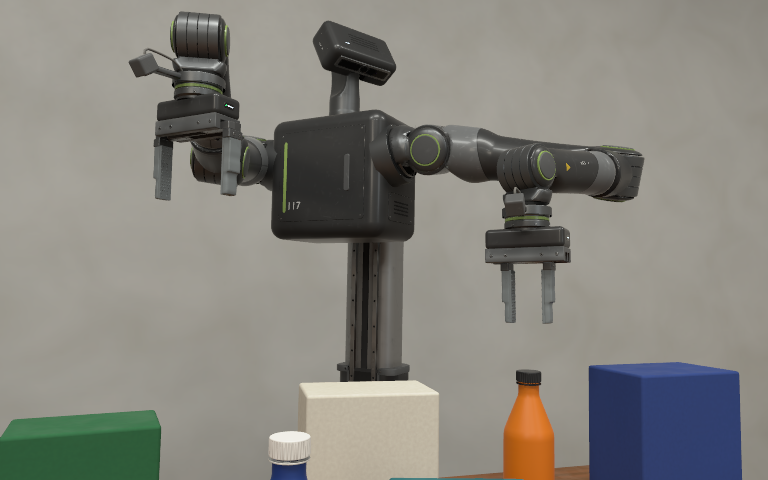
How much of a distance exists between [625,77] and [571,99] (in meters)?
0.333

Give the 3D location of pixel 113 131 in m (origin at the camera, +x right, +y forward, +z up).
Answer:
(-0.992, 2.188, 0.398)

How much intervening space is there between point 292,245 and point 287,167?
1063mm

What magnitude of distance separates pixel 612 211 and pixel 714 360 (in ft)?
2.995

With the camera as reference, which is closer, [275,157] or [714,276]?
[275,157]

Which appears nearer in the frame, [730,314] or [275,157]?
[275,157]

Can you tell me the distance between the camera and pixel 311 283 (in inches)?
93.11

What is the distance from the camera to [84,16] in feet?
7.170

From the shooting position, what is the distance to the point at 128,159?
2.197 meters

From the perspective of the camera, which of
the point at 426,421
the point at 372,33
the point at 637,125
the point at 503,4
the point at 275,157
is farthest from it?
the point at 637,125

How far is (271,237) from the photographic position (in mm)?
2331

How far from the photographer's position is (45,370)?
2.073 meters

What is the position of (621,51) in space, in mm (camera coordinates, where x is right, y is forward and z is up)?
(1147, 2880, 910)

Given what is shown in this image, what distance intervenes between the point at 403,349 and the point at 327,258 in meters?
0.491

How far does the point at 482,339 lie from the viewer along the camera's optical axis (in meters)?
2.565

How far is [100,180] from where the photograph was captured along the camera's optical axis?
85.22 inches

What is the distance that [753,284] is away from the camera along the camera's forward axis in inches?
119.04

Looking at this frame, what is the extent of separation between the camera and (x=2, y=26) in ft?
6.905

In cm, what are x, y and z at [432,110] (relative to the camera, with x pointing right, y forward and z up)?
(20.9, 256.8, 55.7)

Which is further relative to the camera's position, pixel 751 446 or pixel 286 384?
pixel 751 446

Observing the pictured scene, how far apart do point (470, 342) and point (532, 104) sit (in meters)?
1.111

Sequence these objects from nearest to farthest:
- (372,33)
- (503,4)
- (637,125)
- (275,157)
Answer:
1. (275,157)
2. (372,33)
3. (503,4)
4. (637,125)

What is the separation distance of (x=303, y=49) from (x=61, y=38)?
2.890ft
